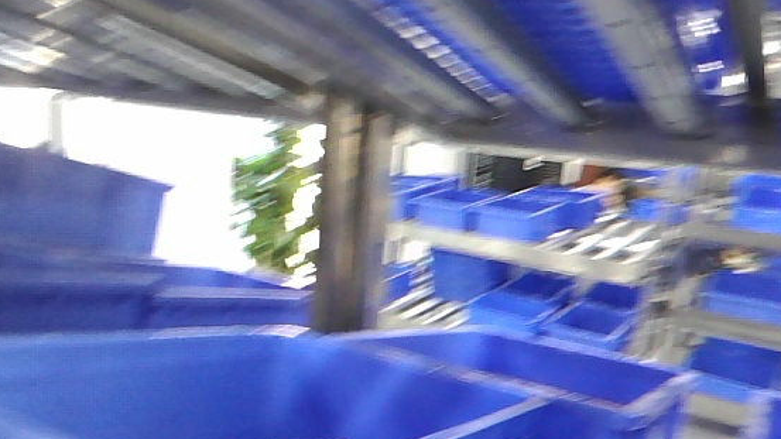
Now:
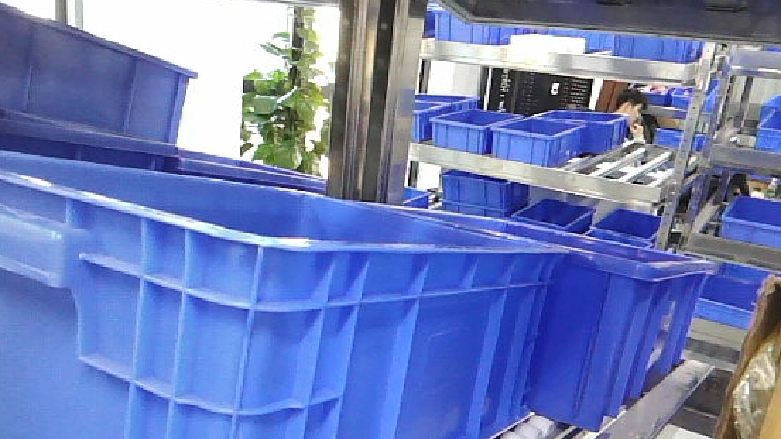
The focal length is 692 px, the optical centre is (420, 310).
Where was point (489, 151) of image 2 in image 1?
[470, 229]
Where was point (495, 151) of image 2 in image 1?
[476, 228]
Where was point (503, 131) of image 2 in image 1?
[484, 212]
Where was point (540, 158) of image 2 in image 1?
[521, 235]
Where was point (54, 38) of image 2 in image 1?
[33, 165]
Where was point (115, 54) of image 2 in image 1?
[93, 174]
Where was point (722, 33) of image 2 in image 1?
[691, 156]
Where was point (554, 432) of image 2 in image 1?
out of view
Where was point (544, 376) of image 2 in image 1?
out of view
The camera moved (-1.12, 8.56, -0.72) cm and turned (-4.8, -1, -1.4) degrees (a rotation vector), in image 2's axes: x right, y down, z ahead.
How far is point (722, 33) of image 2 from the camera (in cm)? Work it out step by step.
In image 1: (691, 156)
Lens distortion: small
With the camera's turn undone = (691, 156) rotated by (4.8, 1, 1.4) degrees = (716, 100)
Parallax in y = 100 - 33 = 67 px
Pixels from centre = 100 - 310 = -210 px
Depth = (focal length * move down - pixels from centre * move ahead) / parallax = (692 * 8.56 - (-210) * (-0.72)) / 67 = (5923.52 - 151.2) / 67 = 5772.32 / 67 = 86.2 cm
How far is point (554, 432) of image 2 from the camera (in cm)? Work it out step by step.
In image 1: out of view, so can't triangulate
Estimated depth ~ 66.6 cm
